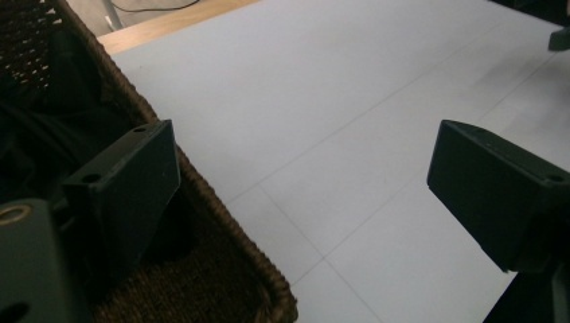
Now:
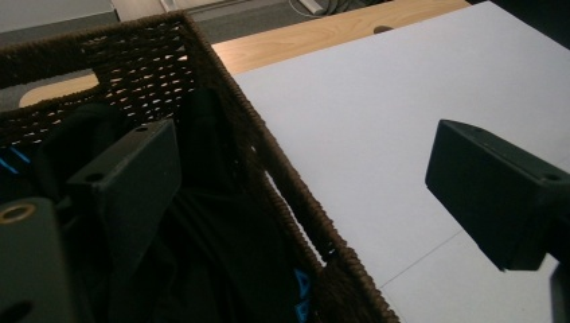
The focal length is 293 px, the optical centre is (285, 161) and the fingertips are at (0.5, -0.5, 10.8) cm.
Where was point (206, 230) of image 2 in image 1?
[65, 139]
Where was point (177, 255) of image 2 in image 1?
[39, 163]
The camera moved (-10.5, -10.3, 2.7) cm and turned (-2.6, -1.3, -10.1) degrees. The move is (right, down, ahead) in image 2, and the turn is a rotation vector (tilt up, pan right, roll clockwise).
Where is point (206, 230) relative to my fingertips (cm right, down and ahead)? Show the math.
Match in image 1: (65, 139)
Lens distortion: small
Without the rotation = (65, 139) rotated by (2.6, 1.3, 10.1) degrees = (82, 89)
Shift in y = 89 - 230 = -141 px
Pixels from centre = 89 - 161 = -72 px
Depth = (focal length × move down - pixels from centre × move ahead) / shift = (293 × (-10.3) - (-72) × 2.7) / (-141) = (-3017.9 - (-194.4)) / (-141) = -2823.5 / (-141) = 20.0 cm
Right of the camera = (x - centre x) × depth / focal length = (206 - 285) × 20.0 / 293 = -5.4 cm
Down from the camera = (y - centre y) × depth / focal length = (230 - 161) × 20.0 / 293 = 4.7 cm
From the fingertips = (right, down, depth) - fingertips = (-5.4, 4.7, 20.0) - (0.5, -0.5, 10.8) = (-5.9, 5.2, 9.2) cm
Between the fingers? no
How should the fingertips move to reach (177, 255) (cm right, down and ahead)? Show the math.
Match in image 1: (39, 163)
Lens distortion: small
Without the rotation = (39, 163) rotated by (2.6, 1.3, 10.1) degrees = (54, 108)
Shift in y = 108 - 255 = -147 px
Pixels from centre = 108 - 161 = -53 px
Depth = (focal length × move down - pixels from centre × move ahead) / shift = (293 × (-10.3) - (-53) × 2.7) / (-147) = (-3017.9 - (-143.1)) / (-147) = -2874.8 / (-147) = 19.6 cm
Right of the camera = (x - centre x) × depth / focal length = (177 - 285) × 19.6 / 293 = -7.2 cm
Down from the camera = (y - centre y) × depth / focal length = (255 - 161) × 19.6 / 293 = 6.3 cm
From the fingertips = (right, down, depth) - fingertips = (-7.2, 6.3, 19.6) - (0.5, -0.5, 10.8) = (-7.7, 6.8, 8.8) cm
Between the fingers? no
